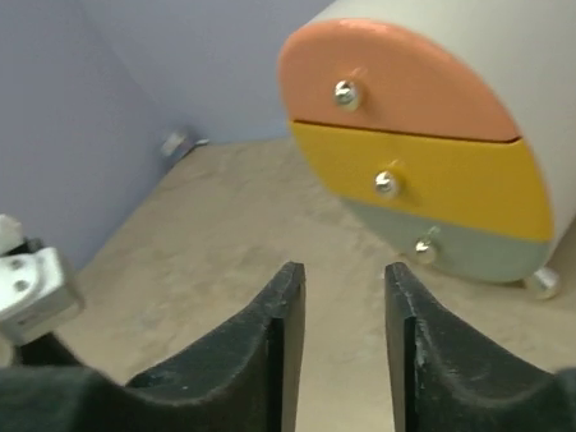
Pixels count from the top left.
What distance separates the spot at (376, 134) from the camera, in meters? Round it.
about 0.38 meters
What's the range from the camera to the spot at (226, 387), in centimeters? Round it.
about 7 centimeters
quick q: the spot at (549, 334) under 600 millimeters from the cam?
yep
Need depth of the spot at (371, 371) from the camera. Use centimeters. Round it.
about 46 centimeters
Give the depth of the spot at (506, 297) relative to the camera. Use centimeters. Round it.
about 43 centimeters
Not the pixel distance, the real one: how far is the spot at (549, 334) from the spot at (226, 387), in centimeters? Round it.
about 39 centimeters
